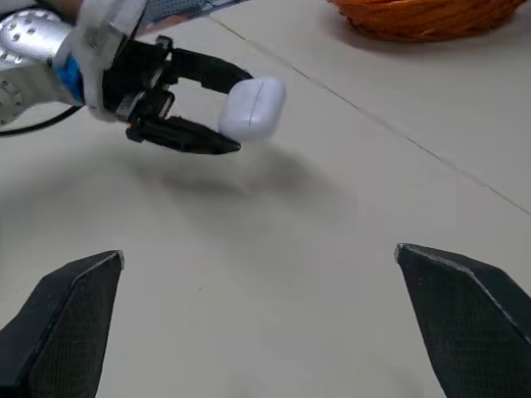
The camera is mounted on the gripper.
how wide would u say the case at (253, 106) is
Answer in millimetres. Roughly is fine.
Best guess: 45 mm.
